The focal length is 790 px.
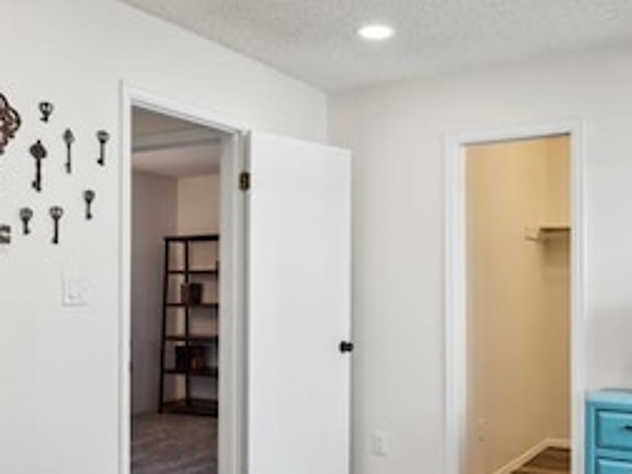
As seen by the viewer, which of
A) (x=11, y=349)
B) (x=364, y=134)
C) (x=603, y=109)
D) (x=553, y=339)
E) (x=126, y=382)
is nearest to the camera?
(x=11, y=349)

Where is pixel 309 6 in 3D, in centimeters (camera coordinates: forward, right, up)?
(350, -3, 99)

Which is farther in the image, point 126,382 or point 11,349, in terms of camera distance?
point 126,382

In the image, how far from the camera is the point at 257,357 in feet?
13.3

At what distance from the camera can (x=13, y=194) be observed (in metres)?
2.93

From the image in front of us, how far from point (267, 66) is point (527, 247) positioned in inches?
102

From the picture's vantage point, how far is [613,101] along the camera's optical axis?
404 cm

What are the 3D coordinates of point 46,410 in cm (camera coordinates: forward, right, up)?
(299, -103, -66)

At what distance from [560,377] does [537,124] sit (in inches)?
109

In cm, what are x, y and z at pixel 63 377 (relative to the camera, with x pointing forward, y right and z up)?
(307, -98, -55)

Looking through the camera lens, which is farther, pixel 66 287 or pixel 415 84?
pixel 415 84

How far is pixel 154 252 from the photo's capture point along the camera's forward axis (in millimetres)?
8586

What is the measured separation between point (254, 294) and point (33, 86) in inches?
61.0

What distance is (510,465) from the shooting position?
5452mm

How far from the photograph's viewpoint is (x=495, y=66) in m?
4.38

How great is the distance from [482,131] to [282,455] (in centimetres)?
207

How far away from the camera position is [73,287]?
3.13m

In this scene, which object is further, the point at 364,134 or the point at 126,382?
the point at 364,134

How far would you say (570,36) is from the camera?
12.7 ft

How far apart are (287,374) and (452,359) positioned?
3.10 feet

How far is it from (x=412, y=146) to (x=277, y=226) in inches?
39.0

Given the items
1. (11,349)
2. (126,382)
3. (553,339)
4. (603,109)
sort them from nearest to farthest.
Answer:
(11,349)
(126,382)
(603,109)
(553,339)

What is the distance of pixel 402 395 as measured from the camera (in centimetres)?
456
